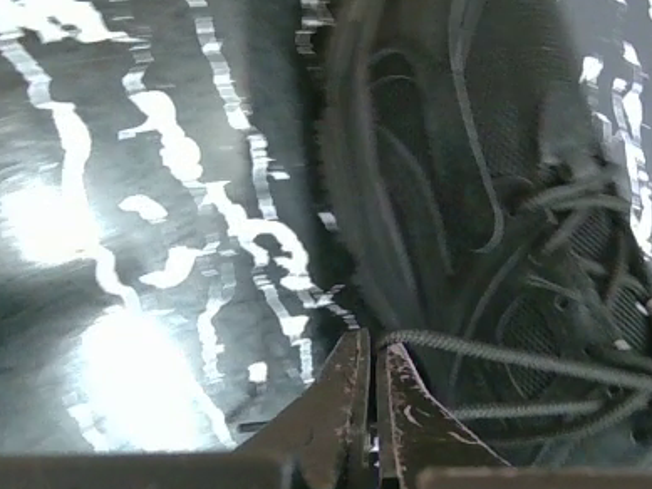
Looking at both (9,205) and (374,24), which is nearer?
(9,205)

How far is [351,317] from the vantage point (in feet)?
0.818

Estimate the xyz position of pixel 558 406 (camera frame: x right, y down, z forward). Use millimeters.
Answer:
(78, 54, 210)

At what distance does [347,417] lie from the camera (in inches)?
3.72

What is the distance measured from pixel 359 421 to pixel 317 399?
1.1 centimetres

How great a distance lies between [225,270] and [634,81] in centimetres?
27.3

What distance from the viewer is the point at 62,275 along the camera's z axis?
188 mm

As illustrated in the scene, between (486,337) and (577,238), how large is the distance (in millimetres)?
44

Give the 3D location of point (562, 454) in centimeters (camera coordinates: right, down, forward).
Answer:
(8.0, 7.1, 21.3)

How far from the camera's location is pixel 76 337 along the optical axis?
0.191 m

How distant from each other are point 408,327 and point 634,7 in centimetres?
24.7

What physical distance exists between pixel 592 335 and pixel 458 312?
0.044 m

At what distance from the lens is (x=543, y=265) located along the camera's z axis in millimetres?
199

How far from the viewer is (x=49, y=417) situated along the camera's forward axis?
0.188 meters

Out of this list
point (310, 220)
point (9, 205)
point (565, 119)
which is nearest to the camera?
point (9, 205)

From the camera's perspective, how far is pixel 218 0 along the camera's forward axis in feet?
0.686

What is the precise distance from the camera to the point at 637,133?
1.204 feet

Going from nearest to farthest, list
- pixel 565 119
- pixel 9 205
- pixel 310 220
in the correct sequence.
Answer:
1. pixel 9 205
2. pixel 565 119
3. pixel 310 220

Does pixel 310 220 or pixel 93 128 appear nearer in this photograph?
pixel 93 128

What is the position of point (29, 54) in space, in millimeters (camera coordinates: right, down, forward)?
(-77, -50, 179)

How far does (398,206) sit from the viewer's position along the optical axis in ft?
0.705

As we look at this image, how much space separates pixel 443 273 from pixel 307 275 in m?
0.050

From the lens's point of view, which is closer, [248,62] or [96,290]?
[96,290]
